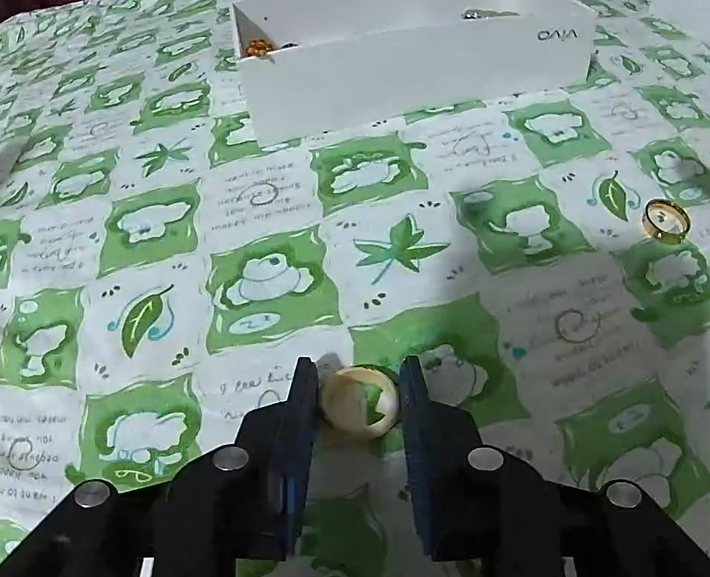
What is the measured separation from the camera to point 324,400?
0.407 feet

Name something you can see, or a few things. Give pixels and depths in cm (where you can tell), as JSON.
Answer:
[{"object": "green-and-white tablecloth", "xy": [283, 287], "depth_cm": 15.3}, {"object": "pale cream ring", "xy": [359, 401]}, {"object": "gold ring", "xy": [665, 222]}]

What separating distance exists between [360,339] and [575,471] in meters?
0.074

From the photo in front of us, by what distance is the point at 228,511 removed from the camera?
69mm

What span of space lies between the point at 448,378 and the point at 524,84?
0.553ft

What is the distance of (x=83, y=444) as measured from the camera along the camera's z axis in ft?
0.399

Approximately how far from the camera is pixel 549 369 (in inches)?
4.93

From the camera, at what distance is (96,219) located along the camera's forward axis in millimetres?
182

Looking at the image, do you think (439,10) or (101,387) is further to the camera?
(439,10)

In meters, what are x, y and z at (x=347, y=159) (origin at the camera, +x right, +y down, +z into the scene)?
(-0.003, -0.055, 0.191)

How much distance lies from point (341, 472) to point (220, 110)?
0.196m

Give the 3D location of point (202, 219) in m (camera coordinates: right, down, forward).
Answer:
(-0.061, -0.027, 0.176)

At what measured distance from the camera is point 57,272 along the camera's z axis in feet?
0.540

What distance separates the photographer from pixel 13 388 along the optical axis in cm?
13.4

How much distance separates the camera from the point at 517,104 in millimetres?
208

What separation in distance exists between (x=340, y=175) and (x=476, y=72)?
3.48 inches

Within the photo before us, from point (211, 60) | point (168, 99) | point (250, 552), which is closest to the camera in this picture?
point (250, 552)

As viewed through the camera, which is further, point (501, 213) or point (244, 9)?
point (244, 9)
